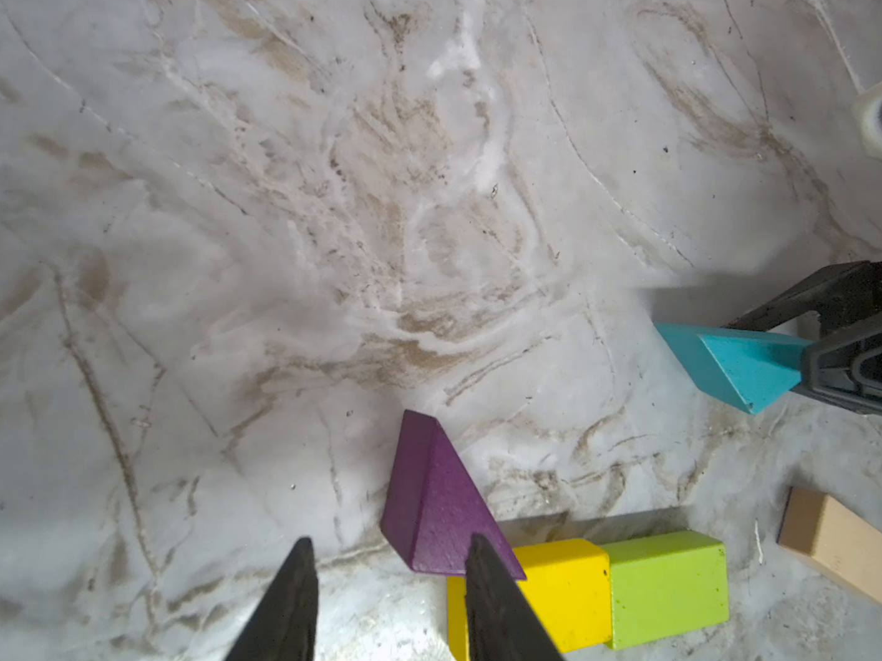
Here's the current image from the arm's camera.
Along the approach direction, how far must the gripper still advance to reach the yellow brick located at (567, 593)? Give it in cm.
3.0 cm.
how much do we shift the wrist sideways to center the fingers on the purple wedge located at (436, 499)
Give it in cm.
Maybe 1.3 cm to the right.
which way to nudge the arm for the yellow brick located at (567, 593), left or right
Confirmed: right.
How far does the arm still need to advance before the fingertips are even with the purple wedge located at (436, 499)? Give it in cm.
2.6 cm forward.
